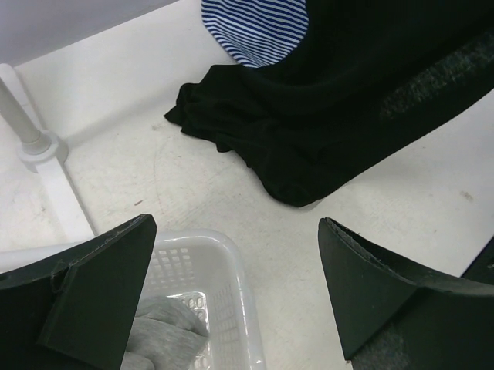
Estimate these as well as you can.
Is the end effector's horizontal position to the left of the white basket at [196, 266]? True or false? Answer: false
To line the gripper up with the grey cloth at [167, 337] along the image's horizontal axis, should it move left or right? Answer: left
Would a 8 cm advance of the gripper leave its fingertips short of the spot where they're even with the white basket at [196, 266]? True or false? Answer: false
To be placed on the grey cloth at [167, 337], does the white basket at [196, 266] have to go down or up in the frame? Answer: down
